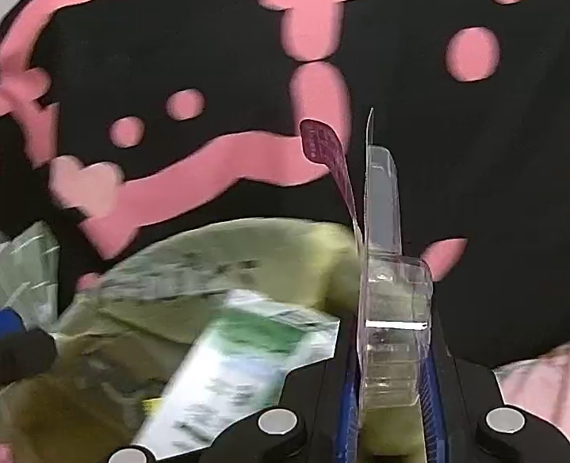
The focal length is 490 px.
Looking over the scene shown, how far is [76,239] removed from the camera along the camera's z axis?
0.391m

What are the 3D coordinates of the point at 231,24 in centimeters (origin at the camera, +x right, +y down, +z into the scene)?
(-3.9, -13.4, 30.3)

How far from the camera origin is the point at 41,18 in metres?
0.309

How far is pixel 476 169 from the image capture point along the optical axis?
372 mm

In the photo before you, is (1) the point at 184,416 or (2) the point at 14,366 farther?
(1) the point at 184,416

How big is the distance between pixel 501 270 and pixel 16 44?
463 millimetres

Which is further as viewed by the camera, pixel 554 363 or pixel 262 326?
pixel 554 363

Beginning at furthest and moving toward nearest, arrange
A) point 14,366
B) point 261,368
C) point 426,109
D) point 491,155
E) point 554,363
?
1. point 554,363
2. point 491,155
3. point 426,109
4. point 261,368
5. point 14,366

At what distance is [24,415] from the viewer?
22.8 cm

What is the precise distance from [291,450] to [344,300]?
0.511 ft

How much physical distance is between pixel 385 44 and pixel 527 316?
0.323m

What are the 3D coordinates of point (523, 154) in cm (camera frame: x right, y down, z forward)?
(20.4, -6.6, 38.3)

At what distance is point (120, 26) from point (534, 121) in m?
0.340

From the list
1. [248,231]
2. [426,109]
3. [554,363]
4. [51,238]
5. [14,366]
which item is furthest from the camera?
[554,363]

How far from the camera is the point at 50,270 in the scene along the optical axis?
0.397 meters

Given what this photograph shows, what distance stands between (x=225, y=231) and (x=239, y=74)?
0.350ft

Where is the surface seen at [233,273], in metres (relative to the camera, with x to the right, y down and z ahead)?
(-0.030, 0.024, 0.280)

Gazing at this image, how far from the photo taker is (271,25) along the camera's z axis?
303 mm

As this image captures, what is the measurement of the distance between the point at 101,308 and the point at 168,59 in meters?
0.161

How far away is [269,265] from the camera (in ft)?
0.871

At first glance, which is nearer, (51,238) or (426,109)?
(426,109)

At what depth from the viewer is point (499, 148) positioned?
372mm

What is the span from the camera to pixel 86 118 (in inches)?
12.31
